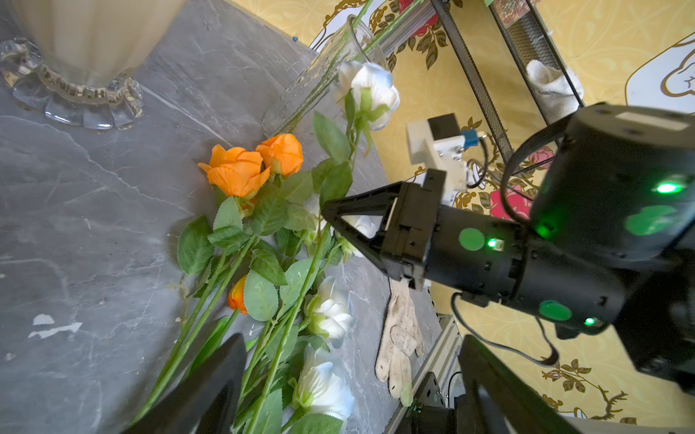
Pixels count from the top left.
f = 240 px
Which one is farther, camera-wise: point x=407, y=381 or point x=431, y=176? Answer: point x=407, y=381
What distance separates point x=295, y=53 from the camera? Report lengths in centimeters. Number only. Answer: 53.8
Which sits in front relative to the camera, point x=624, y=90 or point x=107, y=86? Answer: point x=107, y=86
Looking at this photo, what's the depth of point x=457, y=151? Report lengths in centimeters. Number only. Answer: 20.8
